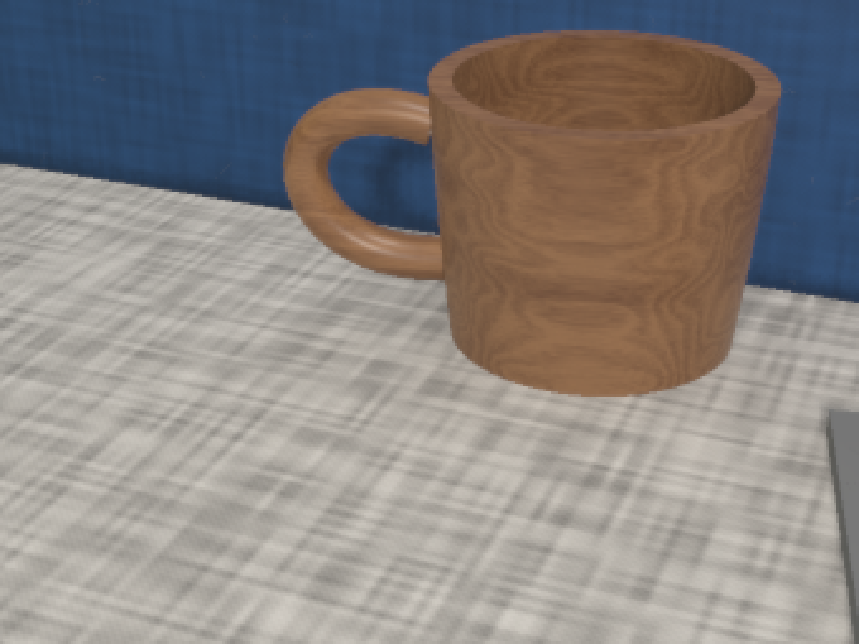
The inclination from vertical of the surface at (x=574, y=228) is 5°.
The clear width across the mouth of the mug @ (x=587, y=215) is 6.1 cm.
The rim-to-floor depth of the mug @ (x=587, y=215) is 5.4 cm.
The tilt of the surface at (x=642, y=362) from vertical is 6°.
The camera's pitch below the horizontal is 27°.
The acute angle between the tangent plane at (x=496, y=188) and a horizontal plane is 86°.
